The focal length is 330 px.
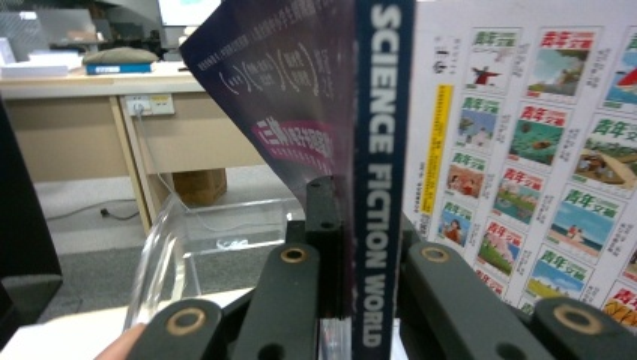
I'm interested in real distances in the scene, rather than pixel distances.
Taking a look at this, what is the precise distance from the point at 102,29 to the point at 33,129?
3707mm

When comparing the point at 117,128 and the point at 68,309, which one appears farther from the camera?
the point at 117,128

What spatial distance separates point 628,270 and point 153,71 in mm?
1519

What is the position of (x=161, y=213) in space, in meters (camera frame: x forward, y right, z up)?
(0.194, -0.093, -0.020)

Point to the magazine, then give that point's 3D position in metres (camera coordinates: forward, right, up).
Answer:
(379, 173), at (0.052, 0.010, 0.001)

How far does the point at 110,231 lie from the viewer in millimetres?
1570

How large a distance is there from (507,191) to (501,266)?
48 mm

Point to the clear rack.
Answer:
(188,248)

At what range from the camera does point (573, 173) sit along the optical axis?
16.0 cm

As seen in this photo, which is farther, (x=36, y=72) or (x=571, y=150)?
(x=36, y=72)

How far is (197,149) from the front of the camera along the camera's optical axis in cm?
139.5

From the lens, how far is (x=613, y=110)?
0.143m

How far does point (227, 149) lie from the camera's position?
1.424 metres

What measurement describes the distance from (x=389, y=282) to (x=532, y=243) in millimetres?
164

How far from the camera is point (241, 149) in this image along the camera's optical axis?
4.712 feet

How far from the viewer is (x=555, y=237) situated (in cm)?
17.2

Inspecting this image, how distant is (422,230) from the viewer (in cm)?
24.9

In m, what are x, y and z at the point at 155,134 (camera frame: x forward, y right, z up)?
(1.333, -0.666, 0.190)
